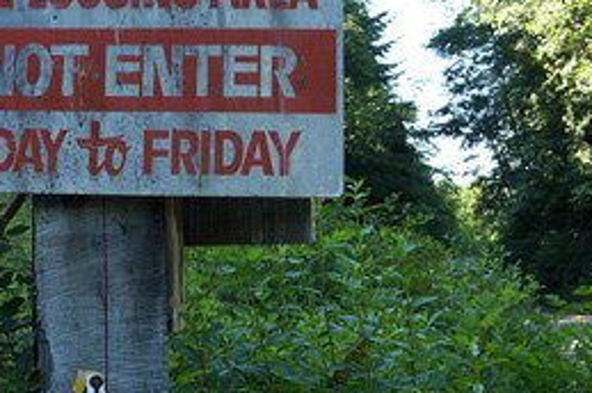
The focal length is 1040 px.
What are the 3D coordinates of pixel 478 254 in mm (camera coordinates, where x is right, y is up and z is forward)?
(1580, -500, 9338)

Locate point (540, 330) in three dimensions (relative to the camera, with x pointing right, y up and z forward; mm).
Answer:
(1253, -685, 5588)

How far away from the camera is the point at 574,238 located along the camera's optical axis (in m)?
28.1

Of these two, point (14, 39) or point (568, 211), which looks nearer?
point (14, 39)

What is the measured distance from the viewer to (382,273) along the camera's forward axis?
6.55 meters

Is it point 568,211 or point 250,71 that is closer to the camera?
point 250,71

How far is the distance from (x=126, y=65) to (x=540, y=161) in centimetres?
2702

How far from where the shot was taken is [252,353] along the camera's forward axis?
323cm

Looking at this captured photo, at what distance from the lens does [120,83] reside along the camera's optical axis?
267cm

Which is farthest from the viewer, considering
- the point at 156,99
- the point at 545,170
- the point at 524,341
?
the point at 545,170

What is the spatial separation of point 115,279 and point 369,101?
95.1 feet

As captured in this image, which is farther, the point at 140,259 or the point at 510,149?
the point at 510,149

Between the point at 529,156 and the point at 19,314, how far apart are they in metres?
27.1

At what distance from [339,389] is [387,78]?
34354 millimetres

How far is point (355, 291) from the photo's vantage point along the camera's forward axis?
199 inches

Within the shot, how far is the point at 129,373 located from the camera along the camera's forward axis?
2.69m

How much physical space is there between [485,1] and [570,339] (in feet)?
78.5

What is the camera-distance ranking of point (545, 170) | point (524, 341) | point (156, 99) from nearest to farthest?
point (156, 99) < point (524, 341) < point (545, 170)

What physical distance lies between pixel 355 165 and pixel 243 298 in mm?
26157

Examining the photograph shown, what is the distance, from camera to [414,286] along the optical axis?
6.98 m

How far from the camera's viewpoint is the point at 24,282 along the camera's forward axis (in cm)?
318

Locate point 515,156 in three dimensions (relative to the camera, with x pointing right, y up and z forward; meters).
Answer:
(6.18, 1.16, 30.32)

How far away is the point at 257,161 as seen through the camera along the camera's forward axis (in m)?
2.68
